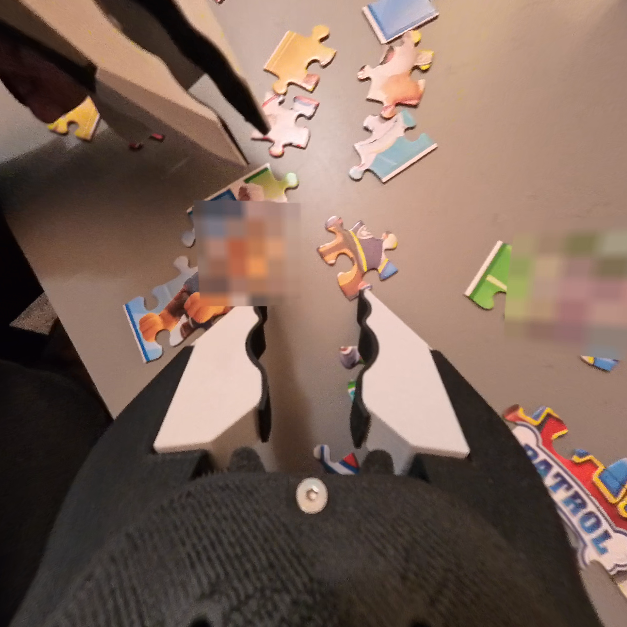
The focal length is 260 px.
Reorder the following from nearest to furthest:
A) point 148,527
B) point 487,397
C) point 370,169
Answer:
point 148,527, point 487,397, point 370,169

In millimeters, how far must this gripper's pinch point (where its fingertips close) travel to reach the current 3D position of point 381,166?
88

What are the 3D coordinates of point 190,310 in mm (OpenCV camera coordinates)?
(-80, -2, 171)

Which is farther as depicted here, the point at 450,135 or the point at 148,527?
the point at 450,135

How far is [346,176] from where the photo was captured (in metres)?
0.166

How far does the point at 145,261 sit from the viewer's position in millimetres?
179

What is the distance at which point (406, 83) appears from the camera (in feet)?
0.541

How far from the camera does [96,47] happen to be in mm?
97

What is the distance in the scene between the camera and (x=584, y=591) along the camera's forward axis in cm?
4.2

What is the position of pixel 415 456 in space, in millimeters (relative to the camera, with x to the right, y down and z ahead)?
(24, 34, 62)

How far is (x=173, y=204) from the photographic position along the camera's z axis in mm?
181

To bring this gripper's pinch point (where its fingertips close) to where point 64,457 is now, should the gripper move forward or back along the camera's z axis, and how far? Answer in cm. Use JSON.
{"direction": "forward", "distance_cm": 2.7}

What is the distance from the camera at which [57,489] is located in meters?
0.171

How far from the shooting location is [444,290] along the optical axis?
150 mm

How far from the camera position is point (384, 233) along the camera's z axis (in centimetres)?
15.8

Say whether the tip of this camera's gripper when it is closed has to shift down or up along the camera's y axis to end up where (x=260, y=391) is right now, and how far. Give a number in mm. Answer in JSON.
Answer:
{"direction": "down", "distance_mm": 37}

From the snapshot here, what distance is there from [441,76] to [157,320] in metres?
0.238

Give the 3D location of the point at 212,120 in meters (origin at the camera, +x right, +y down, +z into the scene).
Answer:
(-0.048, -0.091, 0.124)

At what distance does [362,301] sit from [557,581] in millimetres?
95

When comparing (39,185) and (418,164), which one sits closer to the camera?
(418,164)

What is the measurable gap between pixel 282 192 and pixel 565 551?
0.604ft

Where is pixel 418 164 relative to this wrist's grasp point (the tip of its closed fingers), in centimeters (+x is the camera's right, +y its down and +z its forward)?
(6.4, -7.6, 0.7)

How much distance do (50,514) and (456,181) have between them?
323mm

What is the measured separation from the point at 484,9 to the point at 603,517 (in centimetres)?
29.3

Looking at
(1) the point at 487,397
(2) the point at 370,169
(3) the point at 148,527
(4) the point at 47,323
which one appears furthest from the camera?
(4) the point at 47,323

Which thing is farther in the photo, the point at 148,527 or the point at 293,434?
the point at 293,434

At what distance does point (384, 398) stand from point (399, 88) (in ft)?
0.630
